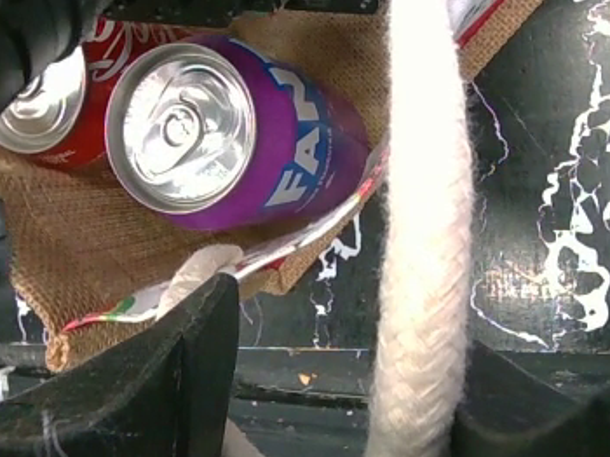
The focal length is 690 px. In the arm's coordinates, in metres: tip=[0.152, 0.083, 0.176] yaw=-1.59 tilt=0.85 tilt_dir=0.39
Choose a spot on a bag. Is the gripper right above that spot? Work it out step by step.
Bag: pixel (98, 238)
Where the gripper would land: (469, 205)
Gap right in the image ≈ -0.106 m
Gap up in the image ≈ -0.005 m
Image right, in the arm's axes = (cos(yaw), sin(yaw)) = (cos(-1.59), sin(-1.59)) = (-0.019, -1.000)
Image up, in the arm's axes = (-sin(yaw), cos(yaw)) = (1.000, -0.019)
Move = gap right × image right + gap up × image up = -0.106 × (-0.019, -1.000) + (-0.005) × (1.000, -0.019) = (-0.003, 0.106) m
Target = tip + move = (0.152, 0.083) + (-0.003, 0.106) = (0.149, 0.189) m
Length of the move = √((-0.003)² + 0.106²) = 0.106 m
Lined up (within 0.02 m)? 0.106 ≥ 0.02, so no
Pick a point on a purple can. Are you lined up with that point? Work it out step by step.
Purple can: pixel (227, 142)
Where the gripper would land: (469, 205)
Gap right in the image ≈ -0.050 m
Gap up in the image ≈ 0.029 m
Image right, in the arm's axes = (cos(yaw), sin(yaw)) = (cos(-1.59), sin(-1.59)) = (-0.019, -1.000)
Image up, in the arm's axes = (-sin(yaw), cos(yaw)) = (1.000, -0.019)
Move = gap right × image right + gap up × image up = -0.050 × (-0.019, -1.000) + 0.029 × (1.000, -0.019) = (0.030, 0.049) m
Target = tip + move = (0.152, 0.083) + (0.030, 0.049) = (0.182, 0.132) m
Length of the move = √(0.030² + 0.049²) = 0.057 m
Lined up (within 0.02 m)? 0.057 ≥ 0.02, so no
